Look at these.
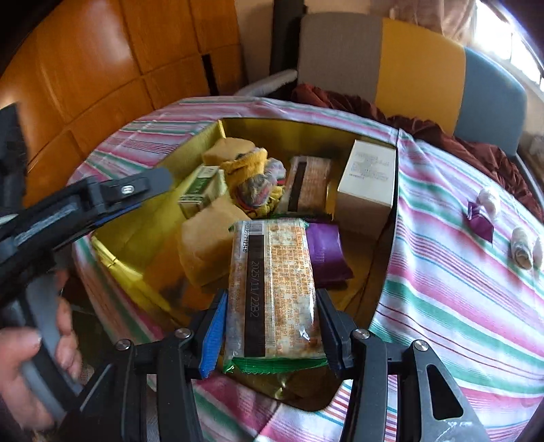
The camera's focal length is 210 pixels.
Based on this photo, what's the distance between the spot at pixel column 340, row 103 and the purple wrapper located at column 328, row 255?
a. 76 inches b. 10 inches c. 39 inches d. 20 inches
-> d
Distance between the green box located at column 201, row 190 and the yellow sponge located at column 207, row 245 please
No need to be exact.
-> 3 inches.
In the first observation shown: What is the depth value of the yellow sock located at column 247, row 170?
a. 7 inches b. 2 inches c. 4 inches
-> a
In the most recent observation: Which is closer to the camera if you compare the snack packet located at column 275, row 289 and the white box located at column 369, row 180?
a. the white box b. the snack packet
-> b
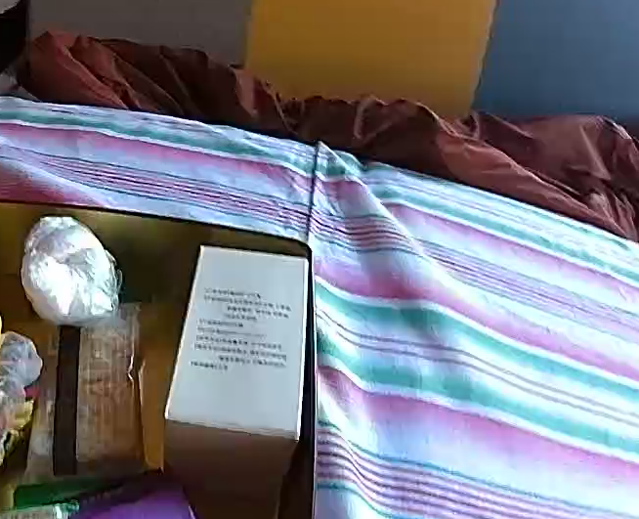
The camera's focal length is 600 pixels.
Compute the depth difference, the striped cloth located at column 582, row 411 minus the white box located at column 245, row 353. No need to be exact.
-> 4 inches.
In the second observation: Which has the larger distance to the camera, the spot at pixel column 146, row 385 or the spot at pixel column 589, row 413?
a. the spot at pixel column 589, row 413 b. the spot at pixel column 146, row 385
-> a
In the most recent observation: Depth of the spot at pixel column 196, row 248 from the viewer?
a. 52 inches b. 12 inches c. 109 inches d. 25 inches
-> b
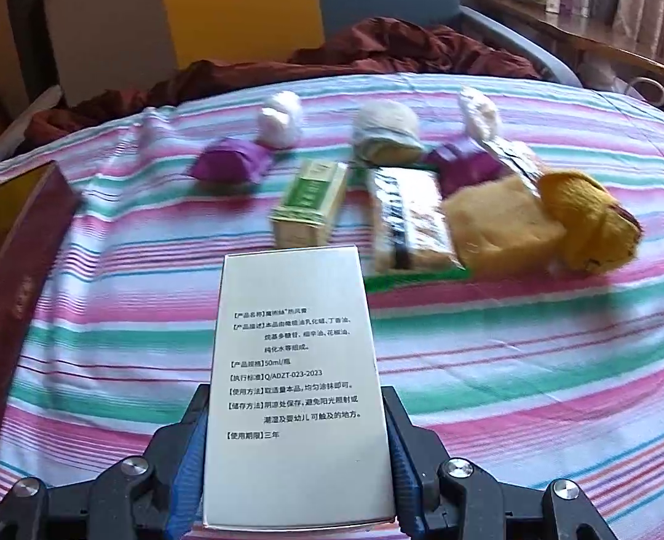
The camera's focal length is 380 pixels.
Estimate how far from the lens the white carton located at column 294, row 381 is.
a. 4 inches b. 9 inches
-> a
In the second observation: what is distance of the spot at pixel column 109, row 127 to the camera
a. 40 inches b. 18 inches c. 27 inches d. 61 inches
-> b
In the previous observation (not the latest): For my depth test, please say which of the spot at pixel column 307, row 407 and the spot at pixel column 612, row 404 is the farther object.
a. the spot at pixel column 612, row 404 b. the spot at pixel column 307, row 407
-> a
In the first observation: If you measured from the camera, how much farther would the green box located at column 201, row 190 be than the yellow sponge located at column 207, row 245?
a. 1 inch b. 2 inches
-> b
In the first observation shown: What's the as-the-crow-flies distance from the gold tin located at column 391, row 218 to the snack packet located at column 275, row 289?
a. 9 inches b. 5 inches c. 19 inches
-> b
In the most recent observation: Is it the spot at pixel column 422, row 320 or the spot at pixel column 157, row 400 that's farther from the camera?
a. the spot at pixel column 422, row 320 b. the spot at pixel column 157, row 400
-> a
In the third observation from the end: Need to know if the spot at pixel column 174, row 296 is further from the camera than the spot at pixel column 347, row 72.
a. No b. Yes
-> a
